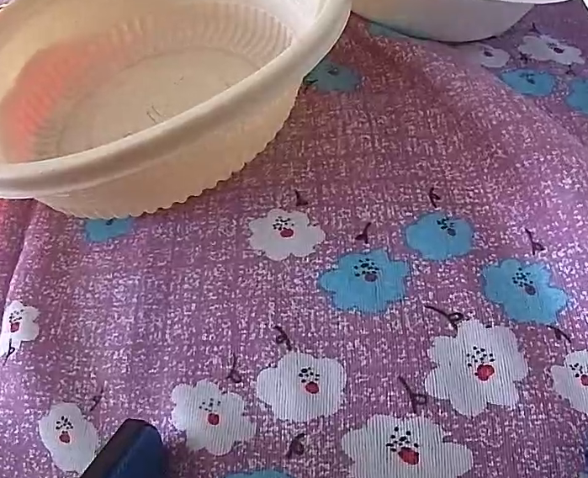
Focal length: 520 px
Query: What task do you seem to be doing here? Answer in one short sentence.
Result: It isn't clear from this one picture, but it may involve the containers on the cloth.
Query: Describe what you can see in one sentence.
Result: An empty cream-coloured container with a ridged side sits on a floral cloth, with part of another pale container behind it and a dark blue and black object at the bottom edge.
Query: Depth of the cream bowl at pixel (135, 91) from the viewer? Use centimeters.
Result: Roughly 19.1cm
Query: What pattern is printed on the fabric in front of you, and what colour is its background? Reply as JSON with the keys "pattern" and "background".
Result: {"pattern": "flowers", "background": "purple-pink"}
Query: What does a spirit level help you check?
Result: Whether a surface is level
